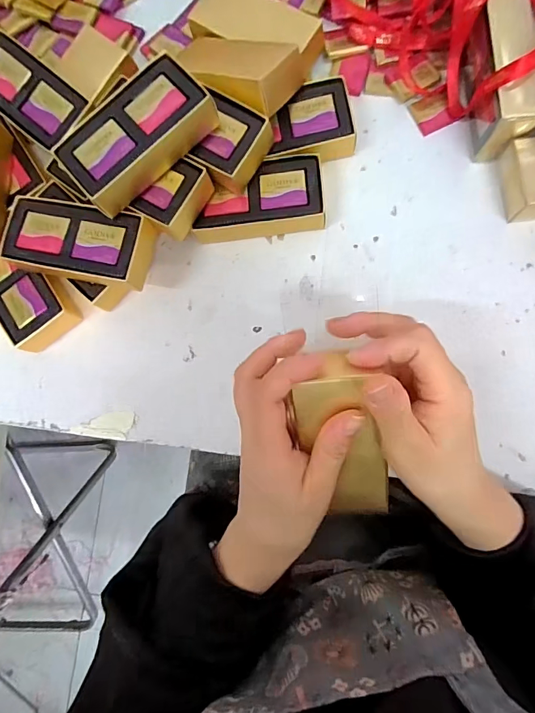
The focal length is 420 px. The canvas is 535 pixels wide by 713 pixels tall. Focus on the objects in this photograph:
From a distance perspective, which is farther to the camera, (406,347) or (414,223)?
(414,223)

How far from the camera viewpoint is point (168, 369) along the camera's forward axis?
0.37 metres

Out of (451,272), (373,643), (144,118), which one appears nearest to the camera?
(373,643)

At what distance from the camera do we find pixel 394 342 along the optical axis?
22.6cm

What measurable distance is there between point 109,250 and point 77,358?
0.378 feet

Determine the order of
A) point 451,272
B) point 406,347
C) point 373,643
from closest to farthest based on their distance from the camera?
1. point 406,347
2. point 373,643
3. point 451,272

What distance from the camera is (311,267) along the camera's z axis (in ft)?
1.21

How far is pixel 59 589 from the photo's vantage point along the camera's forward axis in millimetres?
1136

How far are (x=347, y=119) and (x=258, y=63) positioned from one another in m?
0.08

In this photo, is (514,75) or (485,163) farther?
(485,163)

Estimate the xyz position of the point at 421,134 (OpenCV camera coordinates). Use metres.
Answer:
(0.137, -0.198, 0.374)

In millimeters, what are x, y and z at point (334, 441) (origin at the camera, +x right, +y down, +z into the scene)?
(38, 48, 237)

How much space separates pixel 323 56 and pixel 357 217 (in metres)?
0.16

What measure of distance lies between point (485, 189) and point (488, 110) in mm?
59

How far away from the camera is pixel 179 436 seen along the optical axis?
0.36 m

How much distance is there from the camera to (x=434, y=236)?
0.36 m

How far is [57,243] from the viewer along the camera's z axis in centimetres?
33.7

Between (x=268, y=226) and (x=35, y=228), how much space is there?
194mm

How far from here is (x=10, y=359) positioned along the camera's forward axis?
387 millimetres

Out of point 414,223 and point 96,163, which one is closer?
point 96,163

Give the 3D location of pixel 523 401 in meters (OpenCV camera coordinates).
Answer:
(0.203, 0.036, 0.333)

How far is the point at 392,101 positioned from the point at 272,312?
0.731ft

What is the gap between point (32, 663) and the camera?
1.17 meters
